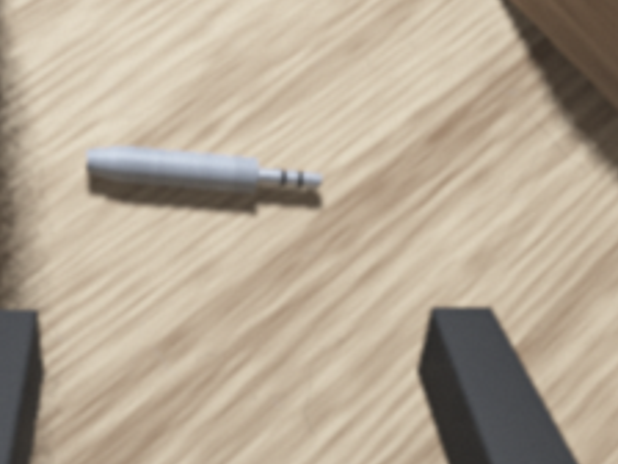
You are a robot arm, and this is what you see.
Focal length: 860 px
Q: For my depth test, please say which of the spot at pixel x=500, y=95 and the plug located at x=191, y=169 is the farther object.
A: the spot at pixel x=500, y=95
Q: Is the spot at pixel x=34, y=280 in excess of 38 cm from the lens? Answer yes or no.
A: no
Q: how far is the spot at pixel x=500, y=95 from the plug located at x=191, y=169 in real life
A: 7.5 cm
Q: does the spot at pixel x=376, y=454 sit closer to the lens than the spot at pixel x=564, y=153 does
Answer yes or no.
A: yes
